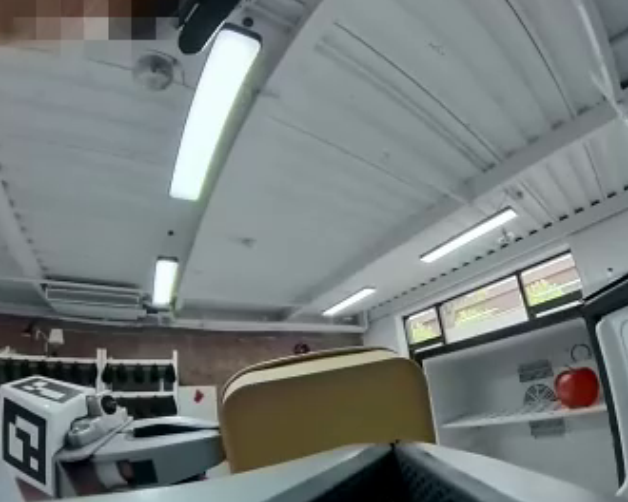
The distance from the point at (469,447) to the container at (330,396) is 611 millimeters.
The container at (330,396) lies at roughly 179 millimeters from the camera.
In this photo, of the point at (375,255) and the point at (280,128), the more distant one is the point at (375,255).
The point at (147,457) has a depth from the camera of 172 millimeters.
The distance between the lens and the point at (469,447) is 518 millimeters.
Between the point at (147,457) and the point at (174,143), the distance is 2269 millimeters.
